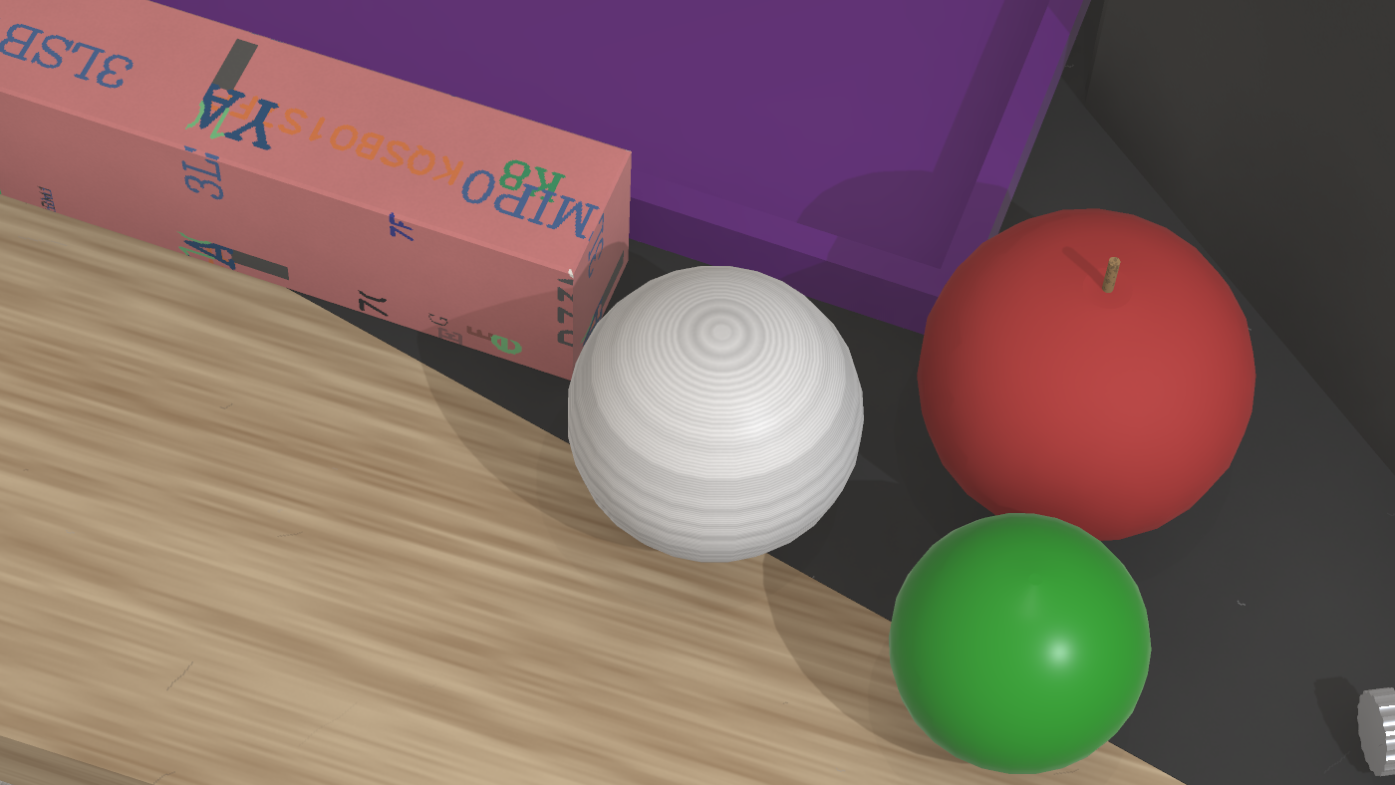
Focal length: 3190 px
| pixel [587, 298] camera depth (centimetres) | 74.6 |
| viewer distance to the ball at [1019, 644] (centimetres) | 66.6 |
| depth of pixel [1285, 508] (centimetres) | 74.8 |
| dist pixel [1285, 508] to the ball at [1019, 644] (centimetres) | 11.2 |
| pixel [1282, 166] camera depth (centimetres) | 73.7 |
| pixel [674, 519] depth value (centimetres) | 69.5 |
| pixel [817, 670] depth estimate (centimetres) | 72.1 |
